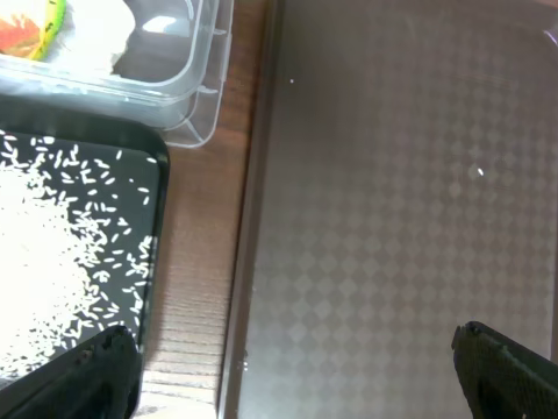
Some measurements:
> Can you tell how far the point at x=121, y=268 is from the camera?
about 10.2 inches
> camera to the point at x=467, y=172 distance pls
about 12.5 inches
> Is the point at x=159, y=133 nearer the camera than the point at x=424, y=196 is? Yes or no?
yes
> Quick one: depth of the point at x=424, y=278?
about 11.9 inches
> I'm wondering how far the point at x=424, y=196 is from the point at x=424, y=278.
about 2.7 inches
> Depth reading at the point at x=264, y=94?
about 11.3 inches
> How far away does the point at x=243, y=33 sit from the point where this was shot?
about 11.3 inches
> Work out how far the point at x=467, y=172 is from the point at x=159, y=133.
about 9.9 inches
